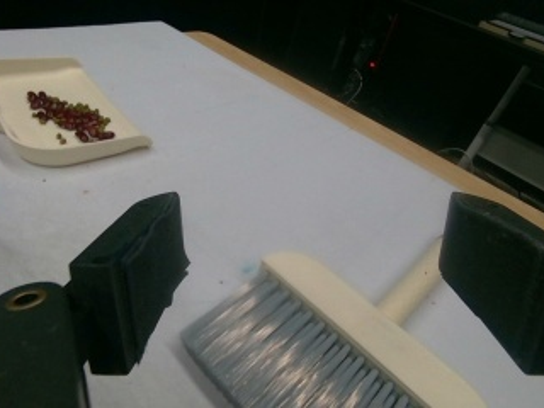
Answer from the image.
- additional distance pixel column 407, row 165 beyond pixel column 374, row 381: 23 cm
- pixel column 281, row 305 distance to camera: 22 cm
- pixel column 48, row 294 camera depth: 7 cm
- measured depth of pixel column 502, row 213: 8 cm
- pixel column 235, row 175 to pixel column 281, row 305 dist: 15 cm
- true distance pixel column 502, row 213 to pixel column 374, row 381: 15 cm
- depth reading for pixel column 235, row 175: 34 cm
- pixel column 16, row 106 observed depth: 35 cm
